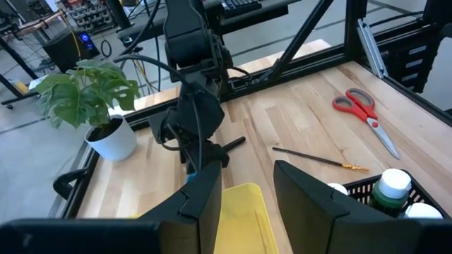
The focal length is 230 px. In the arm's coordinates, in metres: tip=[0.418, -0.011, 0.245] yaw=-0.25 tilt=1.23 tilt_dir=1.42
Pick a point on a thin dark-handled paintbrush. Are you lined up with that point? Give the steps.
Thin dark-handled paintbrush: pixel (354, 168)
Going straight down, the gripper lands: below the image
Offset right in the image ≈ 0.135 m
Offset up in the image ≈ 0.176 m
Image right, in the arm's axes = (cos(yaw), sin(yaw)) = (cos(-0.25), sin(-0.25)) = (0.969, -0.247)
Image up, in the arm's axes = (-sin(yaw), cos(yaw)) = (0.247, 0.969)
Move = offset right × image right + offset up × image up = 0.135 × (0.969, -0.247) + 0.176 × (0.247, 0.969) = (0.174, 0.137) m
Target = tip + move = (0.418, -0.011) + (0.174, 0.137) = (0.592, 0.126) m
Length of the move = √(0.174² + 0.137²) = 0.221 m
Lined up (within 0.02 m)? 0.221 ≥ 0.02, so no
